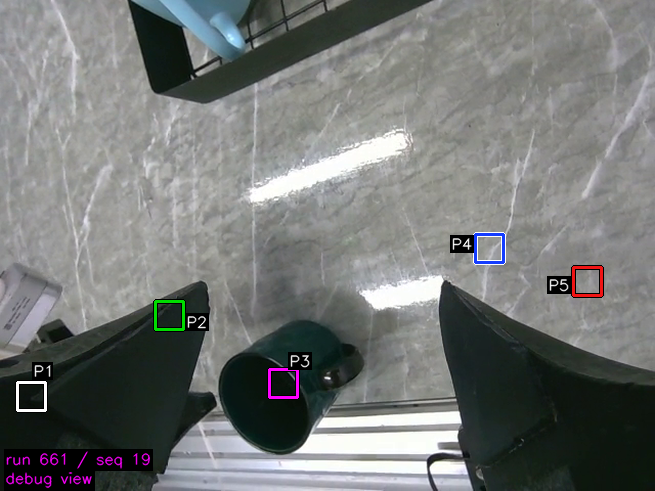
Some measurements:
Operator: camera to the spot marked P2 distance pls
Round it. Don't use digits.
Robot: twelve centimetres
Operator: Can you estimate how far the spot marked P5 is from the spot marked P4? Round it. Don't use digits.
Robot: seven centimetres
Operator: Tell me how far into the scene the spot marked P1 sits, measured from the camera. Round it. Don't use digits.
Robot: six centimetres
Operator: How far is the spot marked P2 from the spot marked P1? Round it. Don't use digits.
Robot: five centimetres
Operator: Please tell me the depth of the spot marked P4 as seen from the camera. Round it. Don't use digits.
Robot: thirty-one centimetres
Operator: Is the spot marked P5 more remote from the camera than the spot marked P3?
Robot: no
